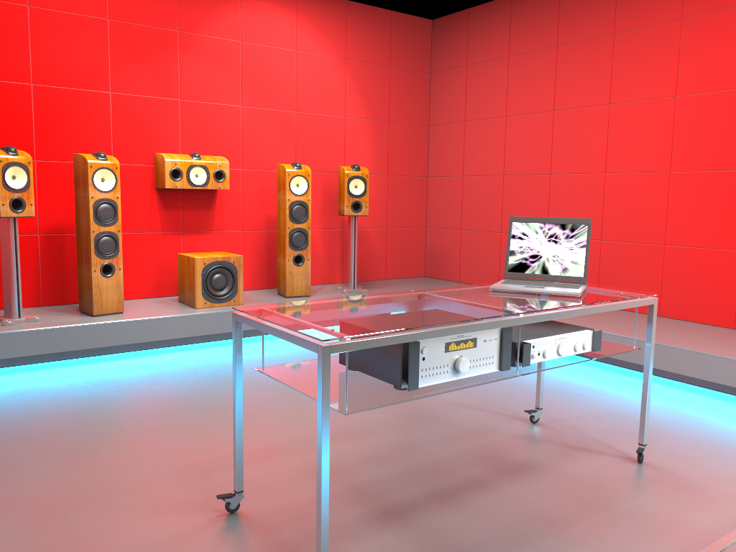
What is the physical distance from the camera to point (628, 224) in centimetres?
461

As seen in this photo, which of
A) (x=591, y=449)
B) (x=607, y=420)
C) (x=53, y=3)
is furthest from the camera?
(x=53, y=3)

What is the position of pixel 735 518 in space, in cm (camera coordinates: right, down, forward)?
(123, 81, 214)

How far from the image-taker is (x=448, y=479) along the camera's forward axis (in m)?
2.39

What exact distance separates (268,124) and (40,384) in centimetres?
274

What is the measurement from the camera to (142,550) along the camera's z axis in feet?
6.17

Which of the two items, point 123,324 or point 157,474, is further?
point 123,324

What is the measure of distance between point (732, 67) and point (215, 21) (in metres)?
3.63

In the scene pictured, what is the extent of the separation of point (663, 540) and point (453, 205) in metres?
4.34

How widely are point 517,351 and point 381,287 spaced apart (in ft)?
11.7

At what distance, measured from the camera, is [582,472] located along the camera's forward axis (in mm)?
2477

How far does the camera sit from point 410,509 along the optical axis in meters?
2.16

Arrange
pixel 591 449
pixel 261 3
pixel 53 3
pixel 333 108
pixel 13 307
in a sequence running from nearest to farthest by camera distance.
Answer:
1. pixel 591 449
2. pixel 13 307
3. pixel 53 3
4. pixel 261 3
5. pixel 333 108

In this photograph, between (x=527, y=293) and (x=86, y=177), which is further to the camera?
(x=86, y=177)

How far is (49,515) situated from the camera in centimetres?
208

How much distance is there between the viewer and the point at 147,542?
1928 mm

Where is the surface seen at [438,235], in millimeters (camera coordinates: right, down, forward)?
(689, -399, 6266)

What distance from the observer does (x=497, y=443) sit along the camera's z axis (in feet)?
9.03

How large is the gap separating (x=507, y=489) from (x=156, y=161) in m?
3.58

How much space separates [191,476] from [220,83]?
11.4 ft

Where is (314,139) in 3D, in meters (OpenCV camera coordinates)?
(-0.47, -1.19, 5.54)

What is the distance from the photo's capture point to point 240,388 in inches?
81.3

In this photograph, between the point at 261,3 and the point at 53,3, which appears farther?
the point at 261,3
